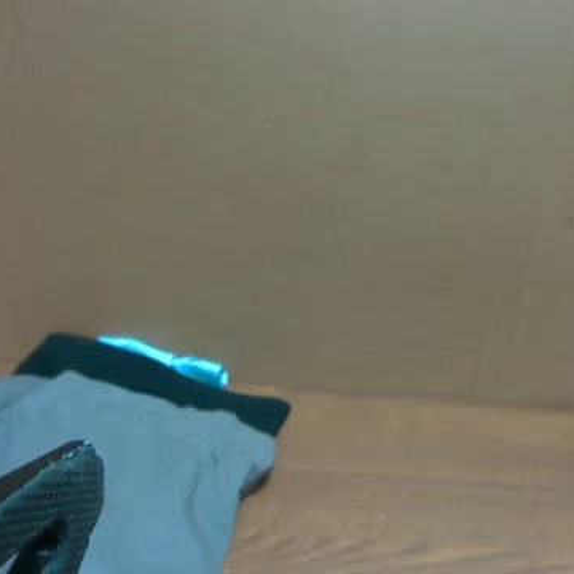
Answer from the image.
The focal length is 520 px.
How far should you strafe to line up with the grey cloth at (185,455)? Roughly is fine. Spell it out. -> Six inches to the left.
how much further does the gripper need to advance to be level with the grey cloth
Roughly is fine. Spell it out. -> Eleven inches.
